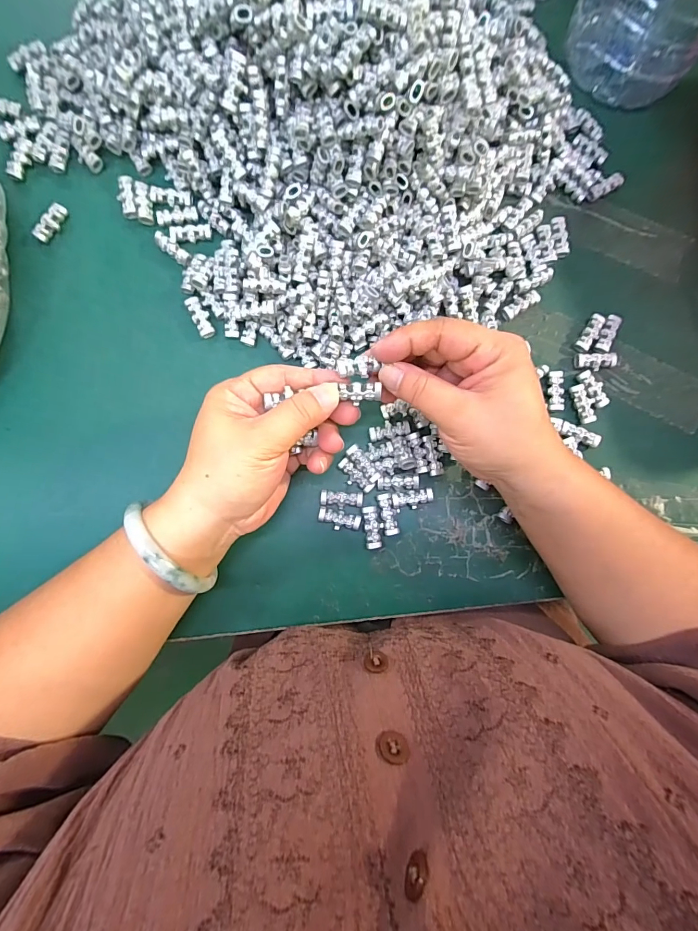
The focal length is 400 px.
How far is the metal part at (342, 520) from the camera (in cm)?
28.6
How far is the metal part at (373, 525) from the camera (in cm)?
28.8
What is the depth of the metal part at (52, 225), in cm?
30.0
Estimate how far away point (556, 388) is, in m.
0.300
